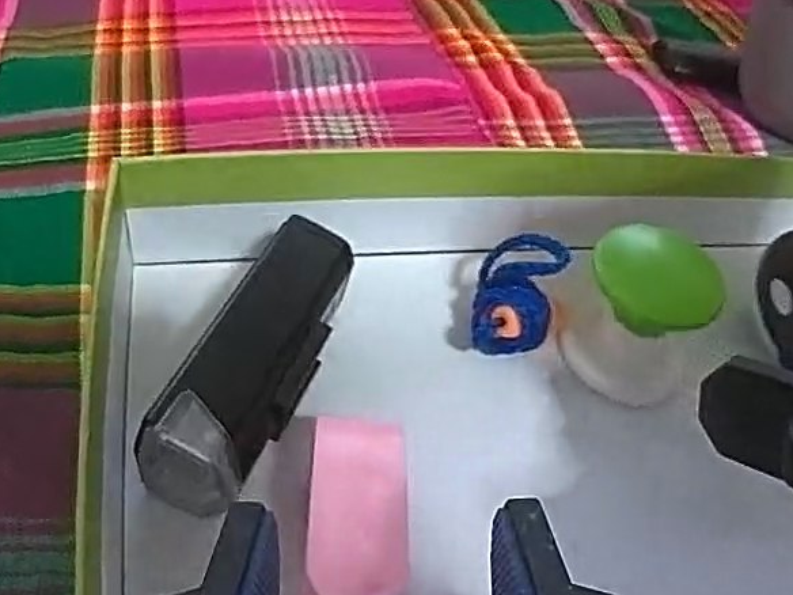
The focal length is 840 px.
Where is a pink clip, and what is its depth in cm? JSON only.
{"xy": [353, 545], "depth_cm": 13.9}
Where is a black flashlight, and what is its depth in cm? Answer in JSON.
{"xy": [246, 362], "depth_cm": 16.0}
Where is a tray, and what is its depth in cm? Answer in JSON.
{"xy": [99, 340], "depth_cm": 15.6}
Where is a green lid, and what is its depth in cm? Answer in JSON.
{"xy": [655, 280], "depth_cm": 18.1}
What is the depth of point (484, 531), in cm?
16.9
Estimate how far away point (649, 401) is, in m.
0.195
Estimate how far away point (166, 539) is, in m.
0.159
